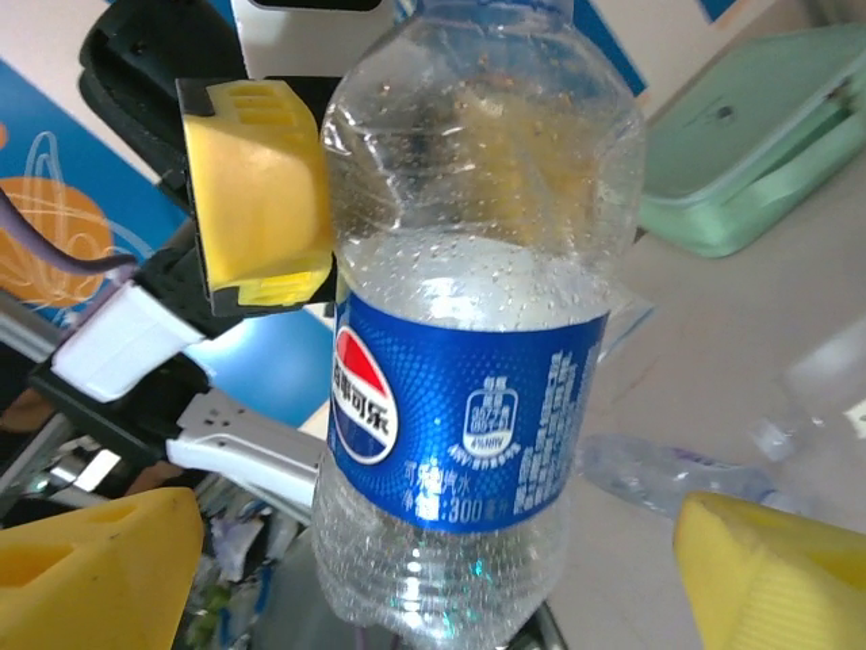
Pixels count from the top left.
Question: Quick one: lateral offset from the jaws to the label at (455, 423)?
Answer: Right 3 millimetres

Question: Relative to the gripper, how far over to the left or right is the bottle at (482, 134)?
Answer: Right 6 millimetres

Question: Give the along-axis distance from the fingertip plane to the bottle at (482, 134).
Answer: 13 millimetres

